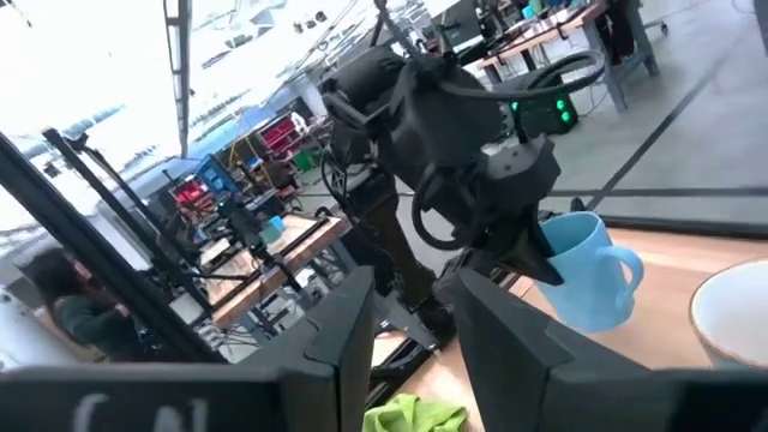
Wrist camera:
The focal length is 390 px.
If the cream-white mug seen at (729, 300) were shoved to the right across the picture, would it head toward the edge or the middle?
the edge

Someone behind the camera is looking at the cream-white mug seen at (729, 300). Which way should they turn their head to see the blue mug seen at (593, 299), left or right?
left

Suppose the blue mug seen at (593, 299) were placed in the cream-white mug seen at (729, 300)'s spot. Would it appear smaller in the camera image than it does now?
no

If two balls were rolled at equal speed straight from the camera, one to the cream-white mug seen at (729, 300) and one to the blue mug seen at (593, 299), which object would be hit later, the cream-white mug seen at (729, 300) or the blue mug seen at (593, 299)?
the blue mug

